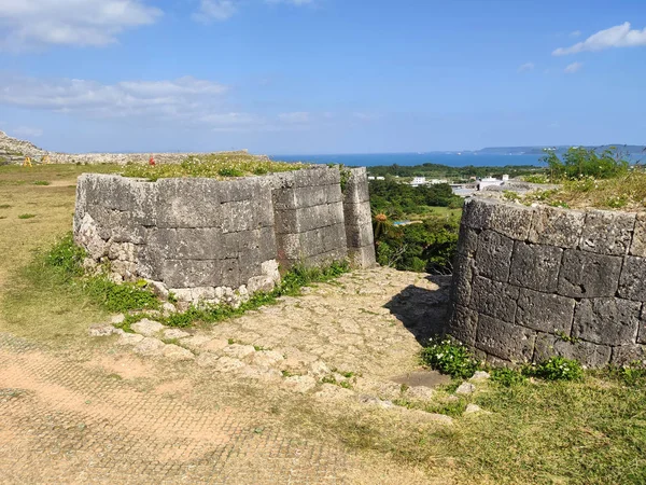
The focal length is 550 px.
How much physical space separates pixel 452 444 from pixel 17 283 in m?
8.32

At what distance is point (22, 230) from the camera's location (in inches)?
523

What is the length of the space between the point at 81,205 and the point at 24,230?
151 inches

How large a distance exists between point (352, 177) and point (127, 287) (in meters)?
5.76

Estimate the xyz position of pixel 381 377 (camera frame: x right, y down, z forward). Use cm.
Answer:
(74, 170, 685)

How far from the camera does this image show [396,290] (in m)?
10.8

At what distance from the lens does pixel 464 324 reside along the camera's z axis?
704 cm

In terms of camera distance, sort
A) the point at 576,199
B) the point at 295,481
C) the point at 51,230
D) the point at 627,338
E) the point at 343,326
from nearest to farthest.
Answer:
the point at 295,481
the point at 627,338
the point at 576,199
the point at 343,326
the point at 51,230

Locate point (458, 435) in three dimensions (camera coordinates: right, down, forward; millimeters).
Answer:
(1254, 1793, 5059)

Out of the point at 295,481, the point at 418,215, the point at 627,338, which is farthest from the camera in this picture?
the point at 418,215

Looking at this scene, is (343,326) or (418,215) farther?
(418,215)

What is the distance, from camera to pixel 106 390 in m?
6.20

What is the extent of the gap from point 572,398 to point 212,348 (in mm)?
4496

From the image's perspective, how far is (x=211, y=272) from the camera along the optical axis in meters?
8.96

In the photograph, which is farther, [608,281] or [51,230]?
[51,230]

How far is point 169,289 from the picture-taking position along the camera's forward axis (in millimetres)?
8883

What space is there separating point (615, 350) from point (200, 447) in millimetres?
4483

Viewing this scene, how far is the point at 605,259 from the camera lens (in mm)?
5938

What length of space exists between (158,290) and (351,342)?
130 inches

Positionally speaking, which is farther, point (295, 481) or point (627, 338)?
point (627, 338)

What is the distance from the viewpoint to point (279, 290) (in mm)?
10156

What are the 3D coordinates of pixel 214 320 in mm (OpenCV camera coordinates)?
(-1725, 1245, 8695)

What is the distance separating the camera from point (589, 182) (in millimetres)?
7738
